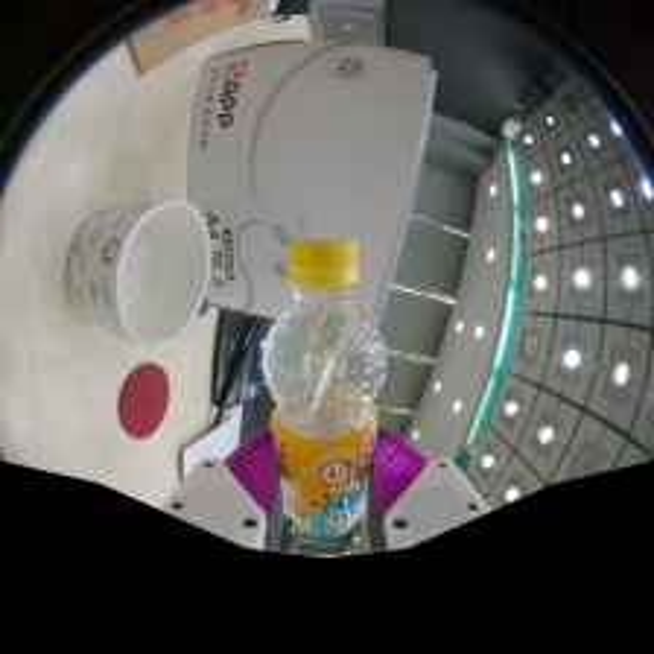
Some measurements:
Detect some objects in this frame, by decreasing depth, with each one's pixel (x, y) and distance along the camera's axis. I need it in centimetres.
1. red round coaster: [144, 395], 21.0 cm
2. white paper cup: [138, 272], 16.7 cm

